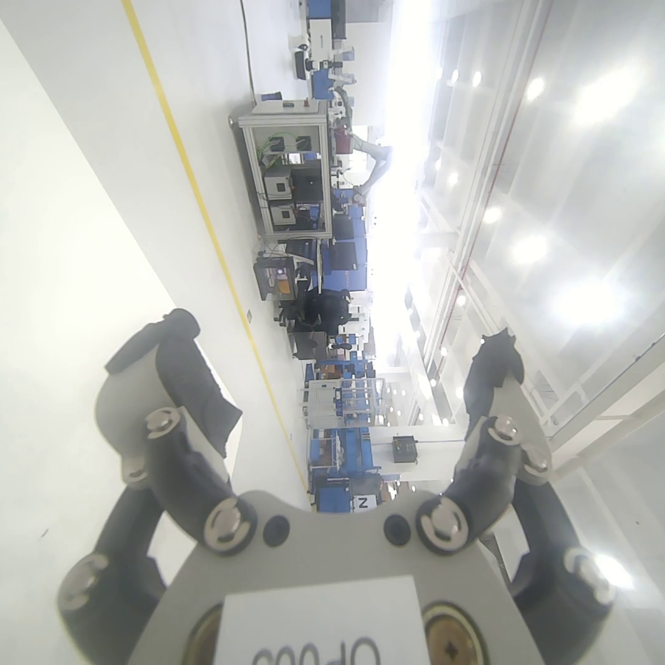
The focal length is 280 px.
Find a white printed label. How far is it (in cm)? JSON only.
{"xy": [367, 622], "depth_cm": 4.8}
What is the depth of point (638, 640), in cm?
423.8
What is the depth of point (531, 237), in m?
5.405
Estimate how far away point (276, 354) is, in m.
4.010
